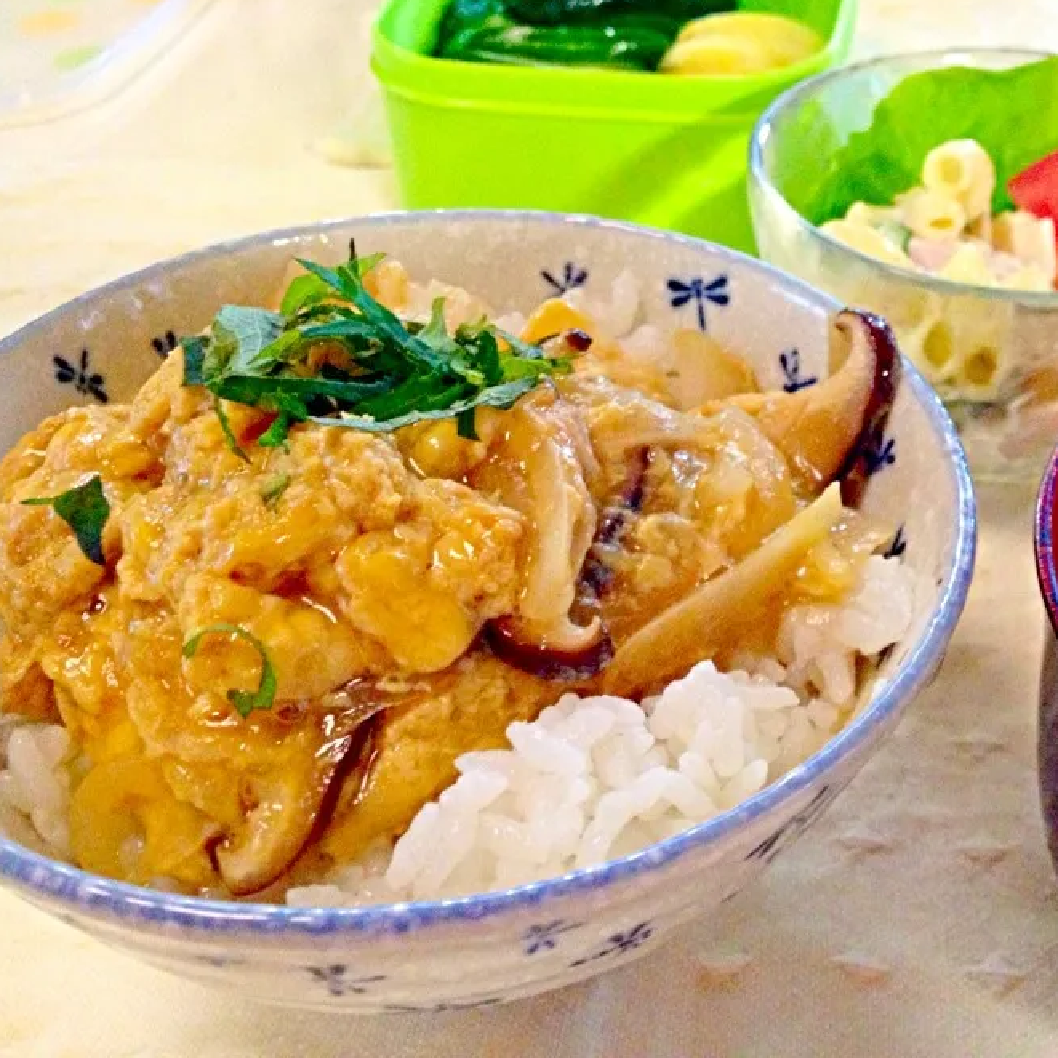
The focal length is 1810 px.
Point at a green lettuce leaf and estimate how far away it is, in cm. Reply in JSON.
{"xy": [964, 112], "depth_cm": 39.7}
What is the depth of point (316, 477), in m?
0.25
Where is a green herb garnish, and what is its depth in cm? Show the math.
Location: (356, 360)
Edge pixels: (183, 348), (567, 370)
Span in pixels = √((567 - 183)² + (370 - 348)²) = 385 px
Real span ≈ 5.8 cm
Distance from the camera = focal length × real span / span in pixels = 1810 × 5.8 / 385 = 27.3 cm
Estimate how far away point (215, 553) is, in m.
0.25
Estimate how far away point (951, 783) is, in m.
0.29
